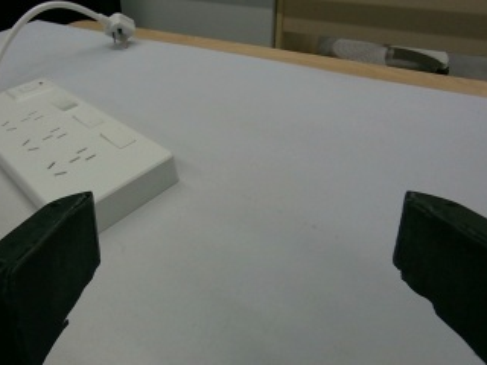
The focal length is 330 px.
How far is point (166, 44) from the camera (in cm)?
48.1
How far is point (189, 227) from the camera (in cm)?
21.0
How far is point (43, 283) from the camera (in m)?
0.067
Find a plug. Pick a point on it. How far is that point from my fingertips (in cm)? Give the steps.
Where the fingertips would meet: pixel (243, 201), depth ~ 11.2 cm
Plug: pixel (117, 25), depth ~ 45.7 cm
Forward = object depth - fingertip depth = 45.7 - 11.2 = 34.5 cm
Right of the fingertips ~ -14.6 cm
Down from the fingertips ~ -22.5 cm
Distance = sqrt(forward**2 + right**2 + down**2) = sqrt(34.5**2 + (-14.6)**2 + (-22.5)**2) = 43.7 cm
